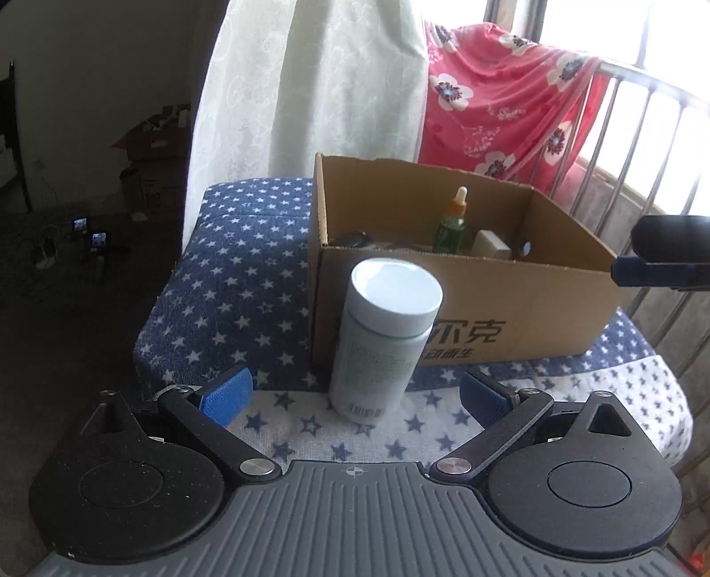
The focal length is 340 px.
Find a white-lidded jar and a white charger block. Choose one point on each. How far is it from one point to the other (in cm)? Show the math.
White-lidded jar: pixel (393, 301), depth ≈ 15.4 cm
White charger block: pixel (489, 245), depth ≈ 35.9 cm
Offset across the image ≈ 14.8 cm
Depth offset = 35.9 − 15.4 = 20.5 cm
Straight-line distance = √(offset across the image² + depth offset²) = √(14.8² + 20.5²) = 25.3 cm
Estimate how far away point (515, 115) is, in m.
1.04
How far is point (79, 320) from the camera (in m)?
0.75
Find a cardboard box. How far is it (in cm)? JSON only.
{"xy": [548, 301], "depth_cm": 22.3}
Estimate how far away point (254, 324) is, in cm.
26.0
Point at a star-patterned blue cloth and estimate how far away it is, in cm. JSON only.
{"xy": [233, 303], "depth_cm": 27.6}
